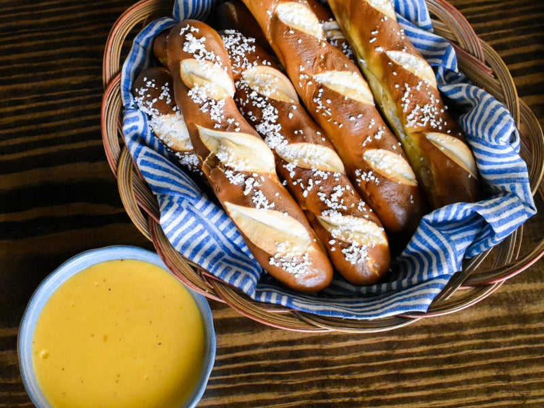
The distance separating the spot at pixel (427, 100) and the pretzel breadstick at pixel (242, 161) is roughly 0.123 m.
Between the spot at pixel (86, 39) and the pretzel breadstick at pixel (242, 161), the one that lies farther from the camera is the spot at pixel (86, 39).
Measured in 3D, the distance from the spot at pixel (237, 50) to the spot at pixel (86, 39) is 0.120 m.
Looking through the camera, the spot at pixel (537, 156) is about 0.422 m away.
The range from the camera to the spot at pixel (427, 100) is 0.443 m.
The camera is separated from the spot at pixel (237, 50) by 0.450 m.
